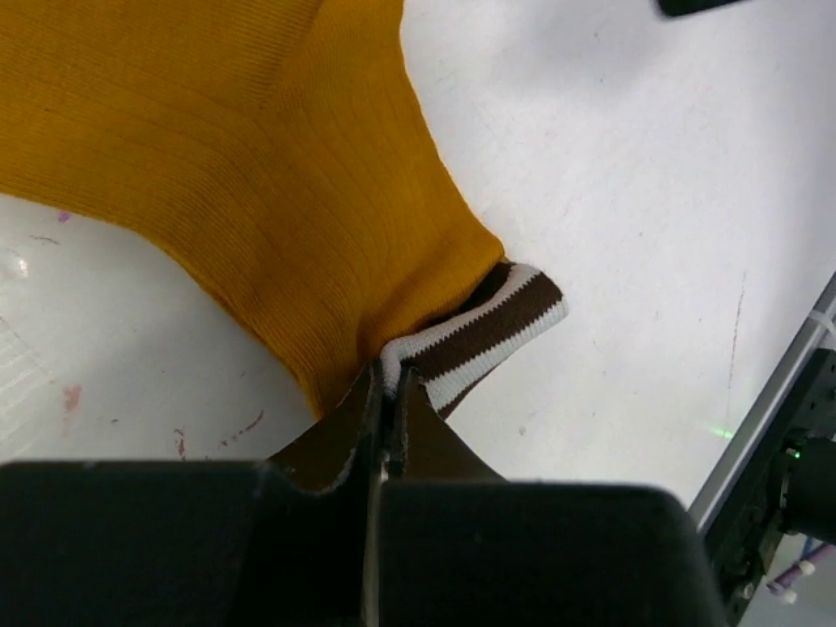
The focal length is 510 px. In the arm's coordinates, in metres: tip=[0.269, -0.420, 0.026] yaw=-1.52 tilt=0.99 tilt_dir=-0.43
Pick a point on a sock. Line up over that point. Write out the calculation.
Sock: at (235, 156)
Spot straight below the gripper: (372, 371)
Error right in the picture ≈ -0.046 m
Error up in the picture ≈ 0.057 m
Picture right, in the arm's axes = (cos(yaw), sin(yaw)) = (cos(-1.52), sin(-1.52)) = (0.051, -0.999)
Picture up, in the arm's axes = (-sin(yaw), cos(yaw)) = (0.999, 0.051)
Move = error right × picture right + error up × picture up = -0.046 × (0.051, -0.999) + 0.057 × (0.999, 0.051) = (0.055, 0.049) m
Goal = tip + move = (0.269, -0.420) + (0.055, 0.049) = (0.324, -0.371) m
Distance to move = √(0.055² + 0.049²) = 0.074 m
Lined up before moving (within 0.02 m)? 0.074 ≥ 0.02, so no
